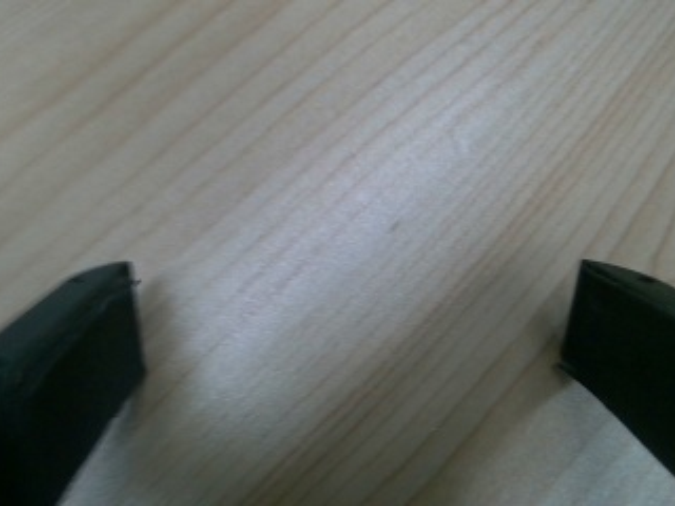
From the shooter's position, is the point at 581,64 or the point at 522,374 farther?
the point at 581,64

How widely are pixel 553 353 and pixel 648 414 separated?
0.091 ft

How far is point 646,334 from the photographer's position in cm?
7.2

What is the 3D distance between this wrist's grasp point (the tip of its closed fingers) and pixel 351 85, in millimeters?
48

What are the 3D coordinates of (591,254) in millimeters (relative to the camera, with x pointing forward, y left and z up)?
(106, -56, 0)

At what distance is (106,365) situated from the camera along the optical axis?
0.232 ft

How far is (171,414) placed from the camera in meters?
0.092

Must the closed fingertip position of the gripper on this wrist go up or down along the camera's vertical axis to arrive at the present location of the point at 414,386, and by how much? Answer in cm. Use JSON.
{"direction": "down", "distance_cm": 2.1}

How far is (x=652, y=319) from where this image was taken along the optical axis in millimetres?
71

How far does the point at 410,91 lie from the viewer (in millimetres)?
114

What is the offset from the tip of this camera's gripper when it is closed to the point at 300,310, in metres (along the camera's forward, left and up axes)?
(-0.014, 0.010, -0.006)

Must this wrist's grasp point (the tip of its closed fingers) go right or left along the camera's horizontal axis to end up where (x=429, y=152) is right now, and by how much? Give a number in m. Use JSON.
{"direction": "right", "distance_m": 0.020}

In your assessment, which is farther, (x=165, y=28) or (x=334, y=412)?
(x=165, y=28)

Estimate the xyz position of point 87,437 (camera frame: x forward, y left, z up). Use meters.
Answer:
(0.066, 0.038, -0.028)

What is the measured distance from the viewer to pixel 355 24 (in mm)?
118

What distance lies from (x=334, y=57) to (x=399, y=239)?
5.0 centimetres

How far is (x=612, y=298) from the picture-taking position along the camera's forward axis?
0.255 ft

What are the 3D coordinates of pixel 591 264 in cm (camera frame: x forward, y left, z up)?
(8.4, -4.5, -0.2)

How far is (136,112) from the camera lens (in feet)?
0.355

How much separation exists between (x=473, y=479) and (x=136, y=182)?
0.097 m

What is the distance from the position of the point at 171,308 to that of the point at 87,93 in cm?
5.9

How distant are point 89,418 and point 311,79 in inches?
3.50

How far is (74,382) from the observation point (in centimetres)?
6.3

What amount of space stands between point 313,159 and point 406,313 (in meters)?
0.041

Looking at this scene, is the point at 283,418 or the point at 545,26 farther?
the point at 545,26
